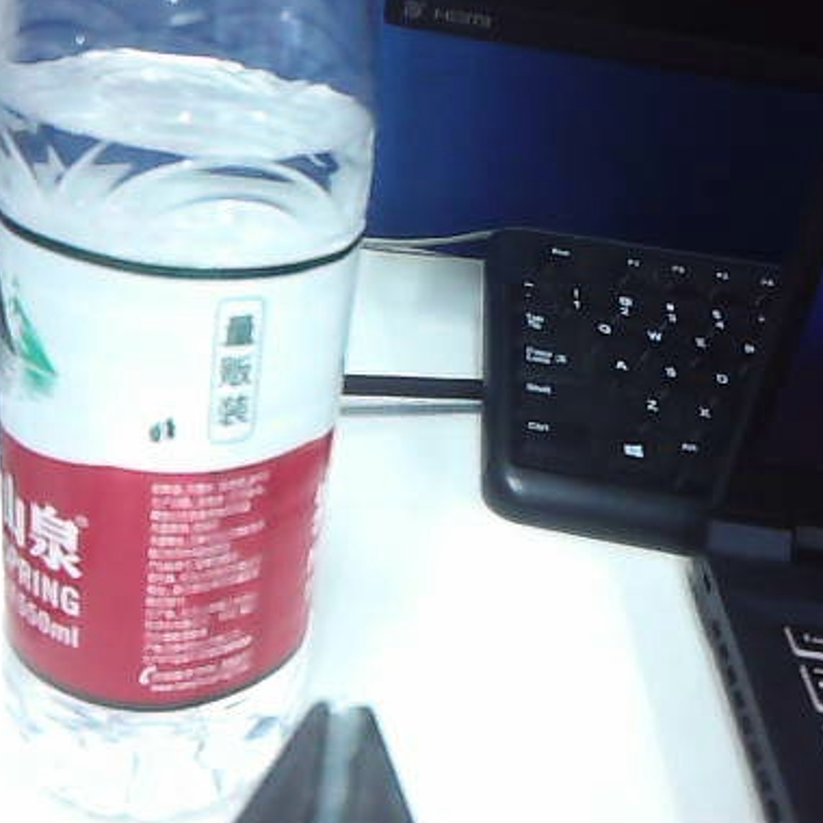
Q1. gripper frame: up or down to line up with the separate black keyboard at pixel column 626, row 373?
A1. In the gripper frame, pointing straight at the separate black keyboard at pixel column 626, row 373 requires the gripper to move down.

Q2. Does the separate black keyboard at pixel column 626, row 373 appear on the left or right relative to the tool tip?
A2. Should be right.

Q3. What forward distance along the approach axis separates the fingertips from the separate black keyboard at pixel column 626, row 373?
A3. The separate black keyboard at pixel column 626, row 373 is 23.6 cm ahead.

